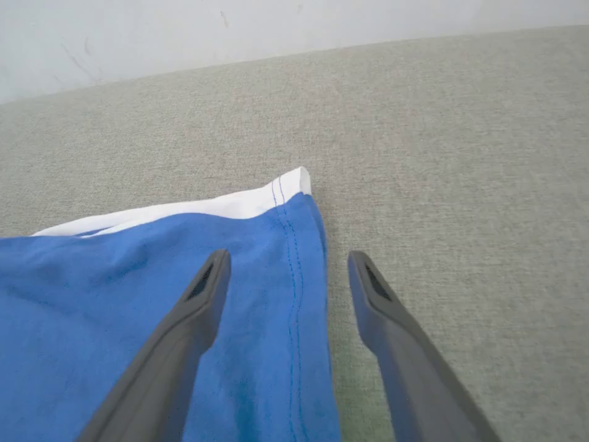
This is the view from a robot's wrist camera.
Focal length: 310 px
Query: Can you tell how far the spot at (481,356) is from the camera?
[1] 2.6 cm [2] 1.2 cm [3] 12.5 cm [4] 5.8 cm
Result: [3] 12.5 cm
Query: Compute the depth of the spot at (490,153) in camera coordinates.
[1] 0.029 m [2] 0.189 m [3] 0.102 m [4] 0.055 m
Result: [2] 0.189 m
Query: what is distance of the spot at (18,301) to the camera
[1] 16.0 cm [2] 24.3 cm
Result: [1] 16.0 cm
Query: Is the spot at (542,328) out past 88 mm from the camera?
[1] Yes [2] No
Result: [1] Yes
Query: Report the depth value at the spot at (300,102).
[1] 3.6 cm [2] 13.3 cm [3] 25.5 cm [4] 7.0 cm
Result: [3] 25.5 cm
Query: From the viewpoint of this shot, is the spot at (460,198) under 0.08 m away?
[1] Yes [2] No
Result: [2] No
